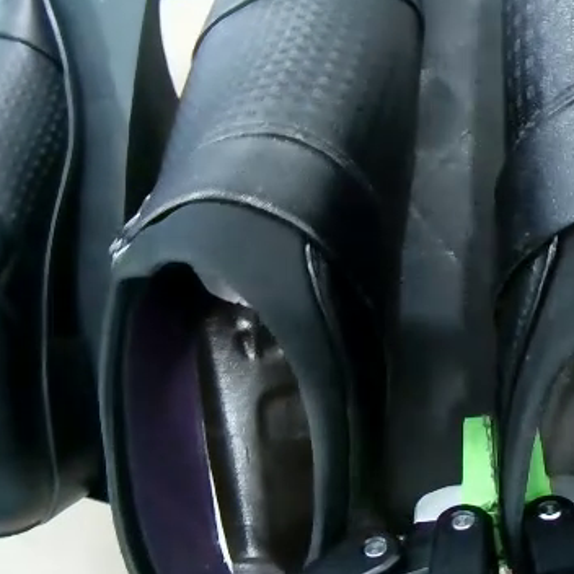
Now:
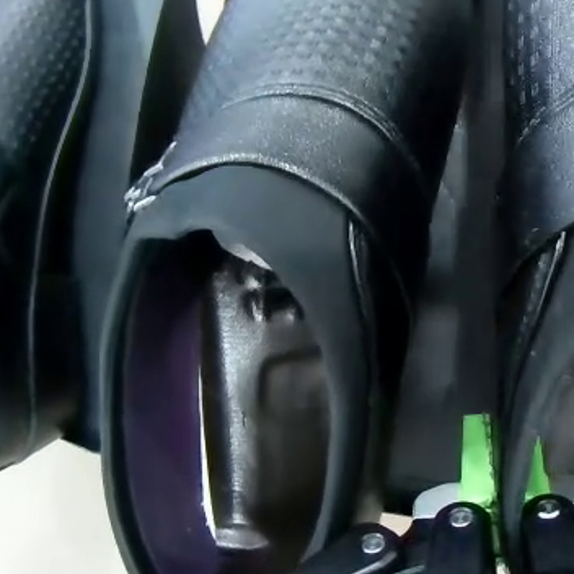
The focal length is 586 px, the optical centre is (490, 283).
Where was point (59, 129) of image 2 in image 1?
[53, 198]
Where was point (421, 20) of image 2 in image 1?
[365, 53]
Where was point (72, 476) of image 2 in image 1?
[104, 536]
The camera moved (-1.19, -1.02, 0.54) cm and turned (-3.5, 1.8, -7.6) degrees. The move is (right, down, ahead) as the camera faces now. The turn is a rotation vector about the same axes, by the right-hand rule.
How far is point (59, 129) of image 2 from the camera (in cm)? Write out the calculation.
Same point in image 1: (53, 198)
Lens distortion: too large to triangulate
Depth ≈ 16.9 cm
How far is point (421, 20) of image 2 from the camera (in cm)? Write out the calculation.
Same point in image 1: (365, 53)
Lens distortion: too large to triangulate
Depth ≈ 14.2 cm
